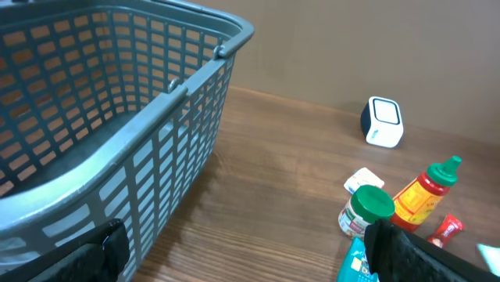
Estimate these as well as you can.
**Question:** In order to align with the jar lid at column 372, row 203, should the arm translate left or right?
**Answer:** right

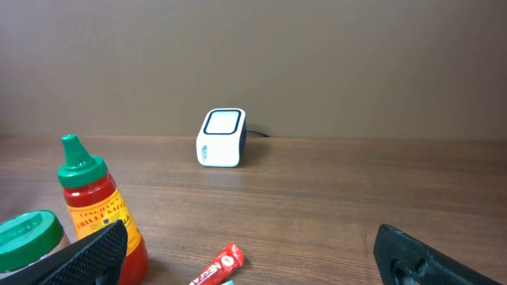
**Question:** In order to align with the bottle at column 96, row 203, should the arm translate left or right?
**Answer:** left

